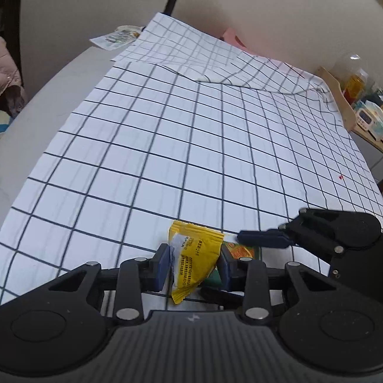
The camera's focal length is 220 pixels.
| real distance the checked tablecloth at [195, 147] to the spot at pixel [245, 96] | 237mm. |
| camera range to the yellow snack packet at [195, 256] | 141mm. |
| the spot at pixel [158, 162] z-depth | 251mm. |
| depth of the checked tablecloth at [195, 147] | 284mm. |
